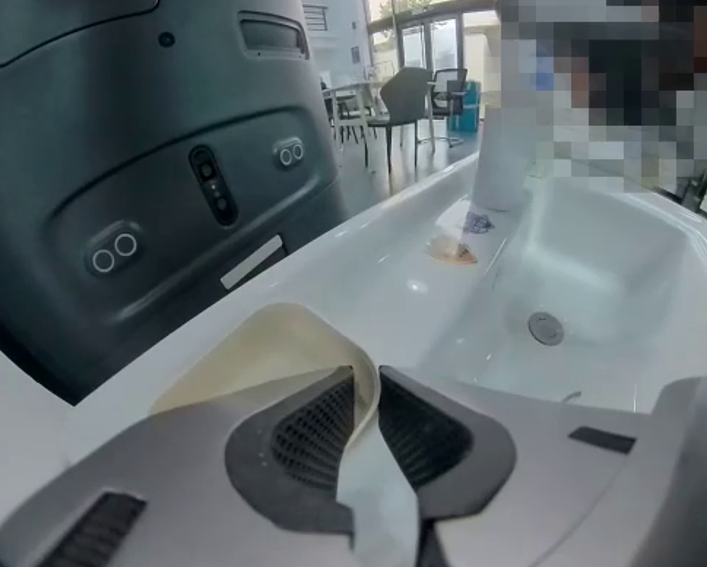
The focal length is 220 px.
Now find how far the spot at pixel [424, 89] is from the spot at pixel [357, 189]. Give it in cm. roughly 97.9 centimetres
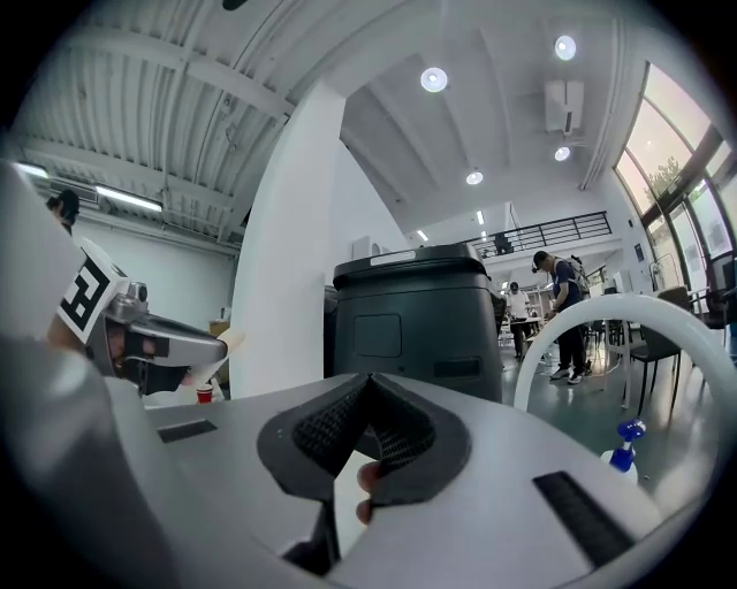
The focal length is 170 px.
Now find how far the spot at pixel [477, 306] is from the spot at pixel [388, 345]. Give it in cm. roughly 27.6 centimetres
